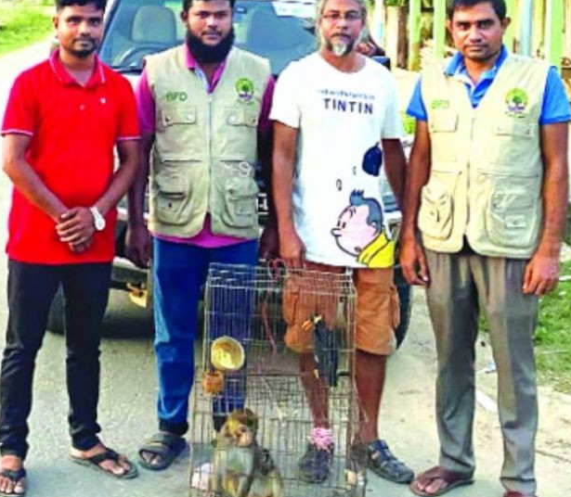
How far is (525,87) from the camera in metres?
4.41

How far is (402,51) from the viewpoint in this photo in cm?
2802

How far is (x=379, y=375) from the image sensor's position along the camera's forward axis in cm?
493

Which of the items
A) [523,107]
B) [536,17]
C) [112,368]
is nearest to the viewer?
[523,107]

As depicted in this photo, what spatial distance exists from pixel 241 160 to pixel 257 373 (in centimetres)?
86

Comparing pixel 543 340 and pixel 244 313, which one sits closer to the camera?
pixel 244 313

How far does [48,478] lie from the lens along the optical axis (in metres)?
4.89

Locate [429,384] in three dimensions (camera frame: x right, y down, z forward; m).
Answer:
(0.77, 0.72, 6.32)

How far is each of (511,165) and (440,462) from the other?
1312 mm

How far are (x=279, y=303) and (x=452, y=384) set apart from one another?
2.55 ft

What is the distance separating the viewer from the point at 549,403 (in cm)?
602

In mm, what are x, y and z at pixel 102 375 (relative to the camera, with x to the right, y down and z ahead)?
(-970, 672, 6310)

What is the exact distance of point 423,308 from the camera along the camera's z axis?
7.93m

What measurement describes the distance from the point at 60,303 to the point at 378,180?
2477 millimetres

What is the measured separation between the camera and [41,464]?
505cm

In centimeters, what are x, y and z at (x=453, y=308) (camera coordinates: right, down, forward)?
(66, 24, 469)

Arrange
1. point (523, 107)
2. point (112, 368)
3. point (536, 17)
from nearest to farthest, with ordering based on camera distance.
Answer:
point (523, 107) < point (112, 368) < point (536, 17)

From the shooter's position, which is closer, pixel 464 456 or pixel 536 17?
pixel 464 456

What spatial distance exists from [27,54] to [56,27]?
33530mm

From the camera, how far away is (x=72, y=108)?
4.57 meters

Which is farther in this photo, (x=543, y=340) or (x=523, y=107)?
(x=543, y=340)

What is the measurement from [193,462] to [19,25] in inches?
2038

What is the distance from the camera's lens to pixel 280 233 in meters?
4.70
